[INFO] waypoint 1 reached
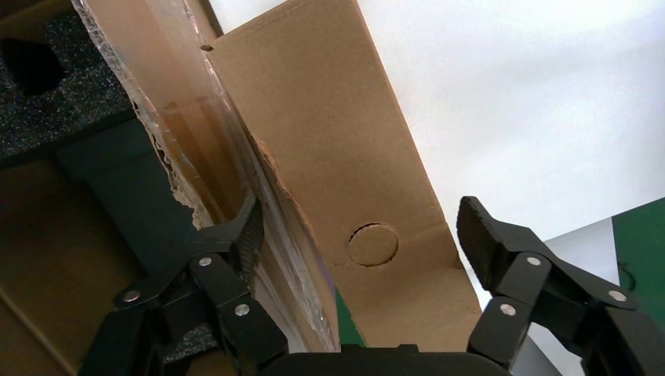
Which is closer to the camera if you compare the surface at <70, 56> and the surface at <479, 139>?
the surface at <70, 56>

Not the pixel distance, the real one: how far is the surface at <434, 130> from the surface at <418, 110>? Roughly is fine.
1in

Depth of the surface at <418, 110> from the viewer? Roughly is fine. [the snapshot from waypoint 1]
14in

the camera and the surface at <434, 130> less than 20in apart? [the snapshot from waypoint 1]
yes

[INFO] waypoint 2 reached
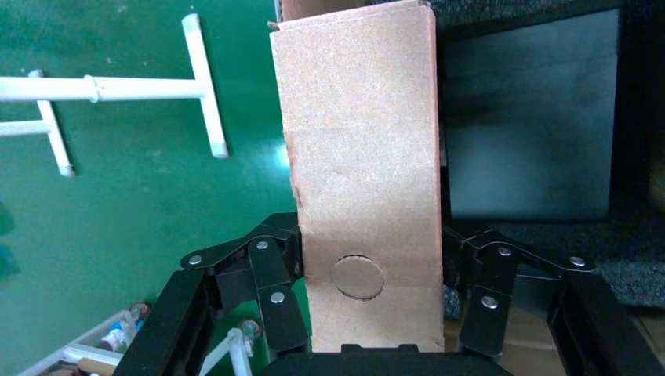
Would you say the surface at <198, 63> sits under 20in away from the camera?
no

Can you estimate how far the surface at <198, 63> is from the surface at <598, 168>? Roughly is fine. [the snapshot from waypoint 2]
45in

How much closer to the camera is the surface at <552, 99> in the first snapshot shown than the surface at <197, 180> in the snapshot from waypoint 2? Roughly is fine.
39in

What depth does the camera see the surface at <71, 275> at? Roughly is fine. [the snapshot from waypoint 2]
77in

